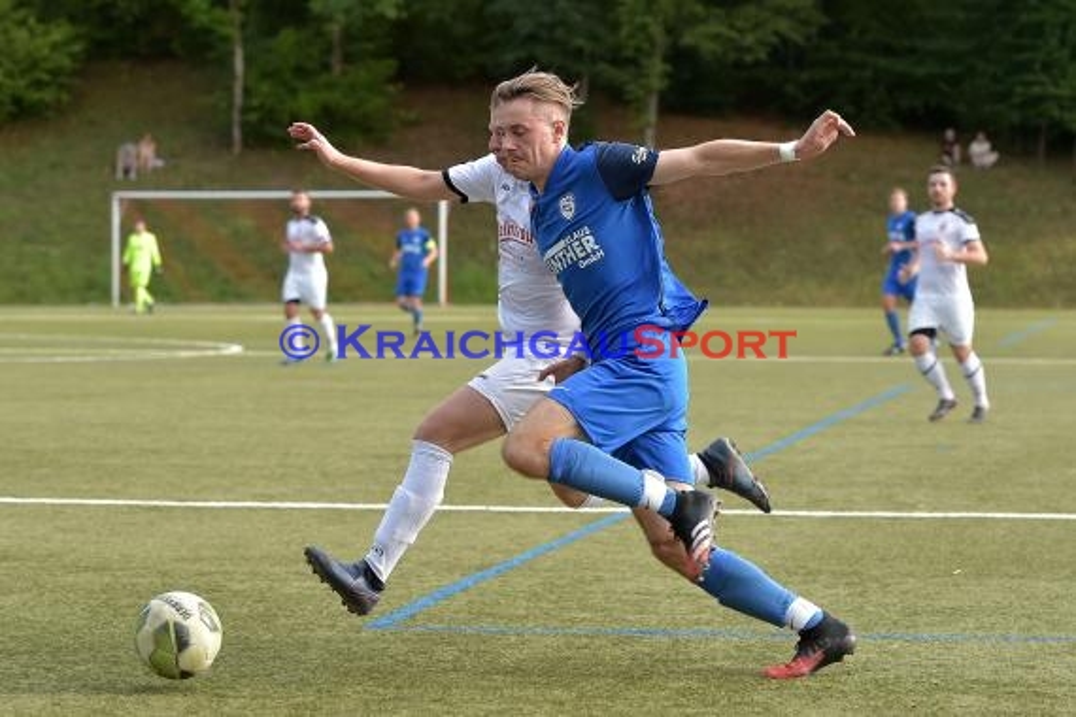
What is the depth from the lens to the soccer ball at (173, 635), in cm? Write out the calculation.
Edges: (179, 590), (179, 680)
Real size parallel to the image plane: about 28.5 cm
Size in pixels = 680 - 590 = 90 px
Focal length: about 1980 px
Depth = focal length * real size / size in pixels = 1980 * 28.5 / 90 = 627.0 cm
